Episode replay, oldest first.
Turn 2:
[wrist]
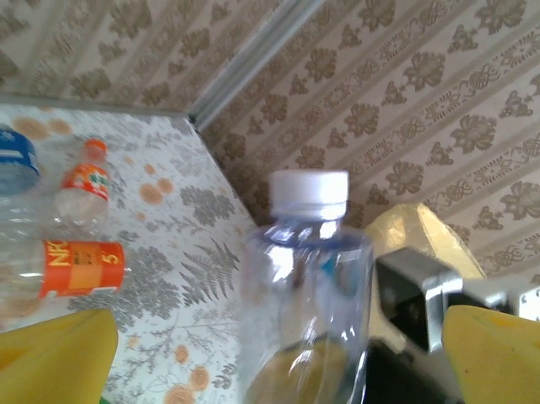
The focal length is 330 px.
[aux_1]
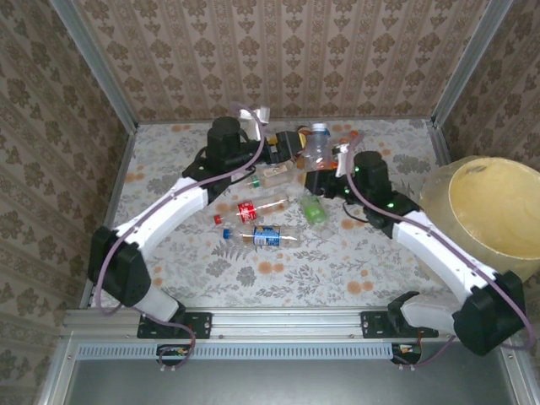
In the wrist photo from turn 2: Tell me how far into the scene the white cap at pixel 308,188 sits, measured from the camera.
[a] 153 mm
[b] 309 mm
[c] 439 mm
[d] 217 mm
[a] 153 mm
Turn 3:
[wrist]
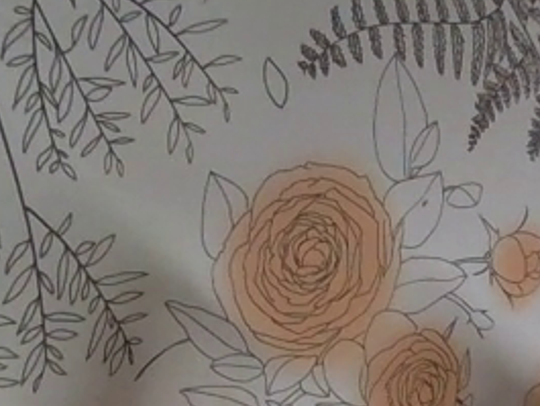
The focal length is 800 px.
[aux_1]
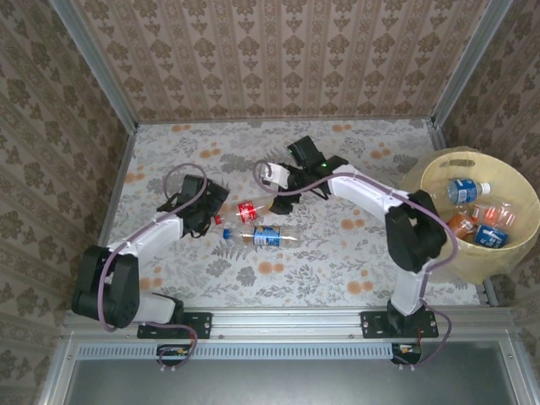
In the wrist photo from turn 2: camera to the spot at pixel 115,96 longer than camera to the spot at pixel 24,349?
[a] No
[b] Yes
[b] Yes
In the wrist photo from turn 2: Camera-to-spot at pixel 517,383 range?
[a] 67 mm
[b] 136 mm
[a] 67 mm
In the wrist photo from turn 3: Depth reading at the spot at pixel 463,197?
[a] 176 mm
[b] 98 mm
[a] 176 mm
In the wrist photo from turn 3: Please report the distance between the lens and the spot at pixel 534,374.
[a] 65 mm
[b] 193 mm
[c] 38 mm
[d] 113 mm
[b] 193 mm
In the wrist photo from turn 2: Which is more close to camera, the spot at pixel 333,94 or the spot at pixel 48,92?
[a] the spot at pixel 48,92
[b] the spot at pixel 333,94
[a] the spot at pixel 48,92
